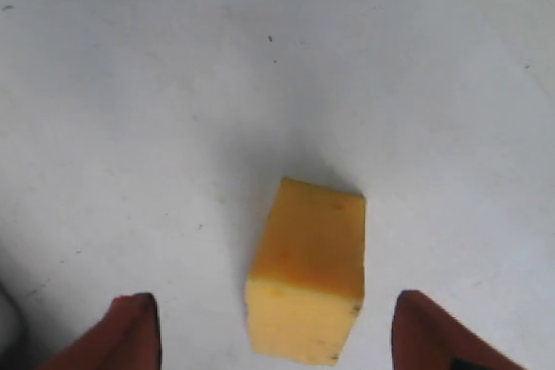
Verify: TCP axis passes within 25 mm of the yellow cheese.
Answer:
Yes
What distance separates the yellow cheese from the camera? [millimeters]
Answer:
The depth is 132 mm.
